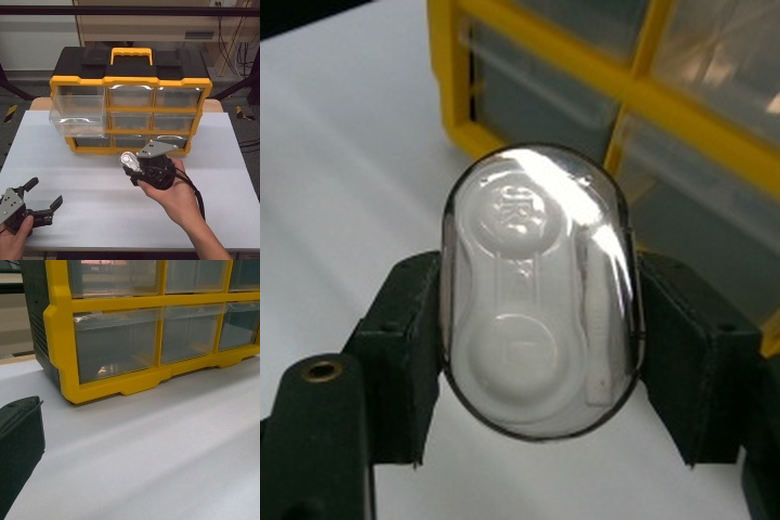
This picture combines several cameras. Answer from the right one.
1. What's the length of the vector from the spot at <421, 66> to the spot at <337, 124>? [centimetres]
10 cm.
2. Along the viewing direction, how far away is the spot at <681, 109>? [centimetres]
20 cm.
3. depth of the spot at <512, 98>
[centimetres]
29 cm.
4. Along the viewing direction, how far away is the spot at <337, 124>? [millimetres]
361 mm.
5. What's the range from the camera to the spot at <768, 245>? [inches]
8 in.
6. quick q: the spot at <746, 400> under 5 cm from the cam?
No.
